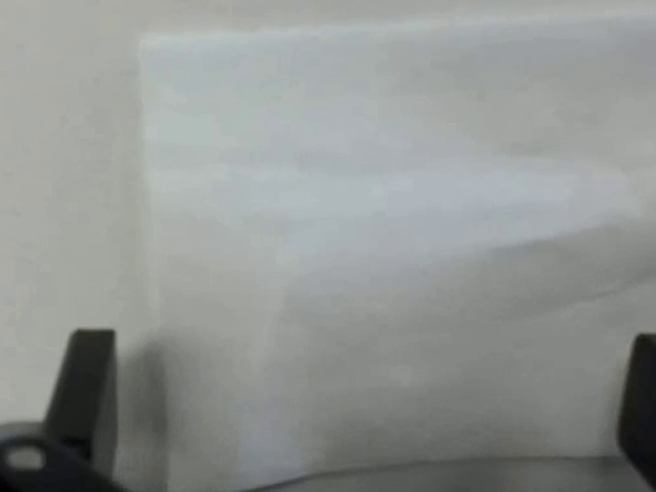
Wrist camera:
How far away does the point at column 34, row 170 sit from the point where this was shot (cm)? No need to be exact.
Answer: approx. 16 centimetres
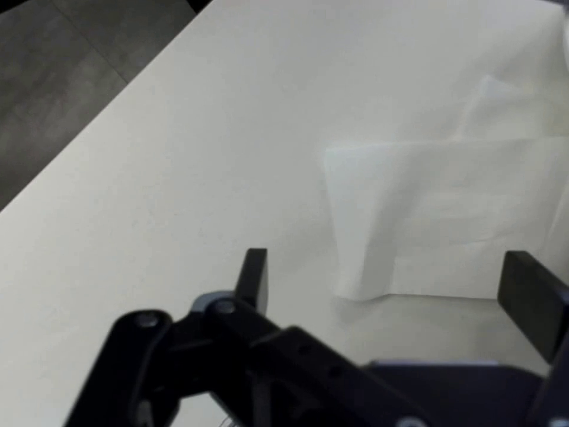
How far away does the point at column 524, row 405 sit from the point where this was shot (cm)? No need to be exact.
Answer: approx. 8 centimetres
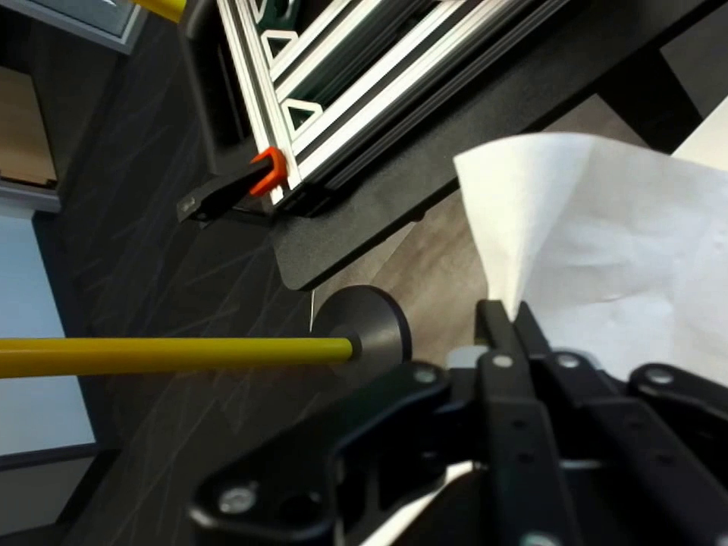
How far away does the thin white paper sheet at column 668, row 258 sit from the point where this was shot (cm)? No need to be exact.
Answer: approx. 18 centimetres
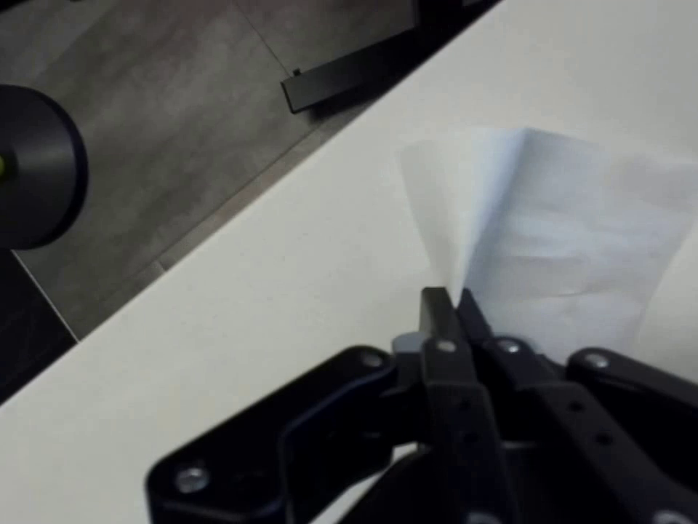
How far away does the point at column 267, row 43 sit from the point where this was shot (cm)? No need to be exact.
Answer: approx. 104 centimetres
